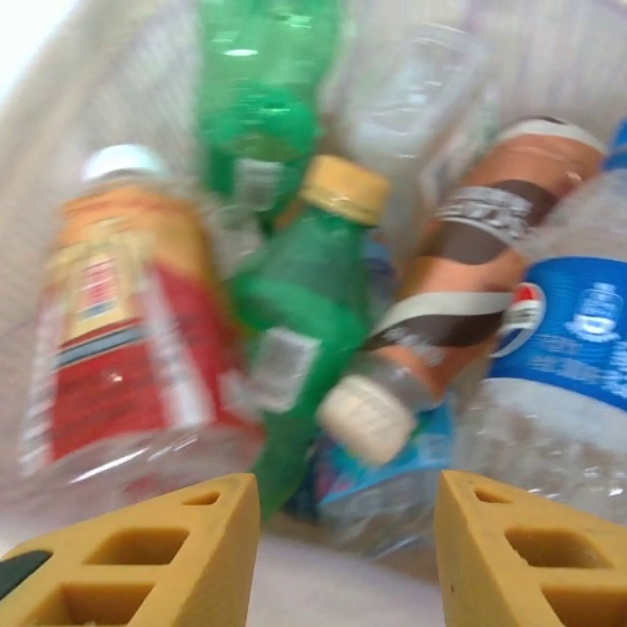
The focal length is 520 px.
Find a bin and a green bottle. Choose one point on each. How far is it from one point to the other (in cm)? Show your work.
Bin: at (589, 62), depth ~ 21.3 cm
Green bottle: at (267, 48), depth ~ 20.0 cm
Difference across the image ~ 13.2 cm
Depth difference = 21.3 - 20.0 = 1.3 cm
Total distance = sqrt(difference across the image**2 + depth difference**2) = sqrt(13.2**2 + 1.3**2) = 13.3 cm
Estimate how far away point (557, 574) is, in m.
0.060
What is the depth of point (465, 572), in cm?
7.3
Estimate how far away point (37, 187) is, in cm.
19.5
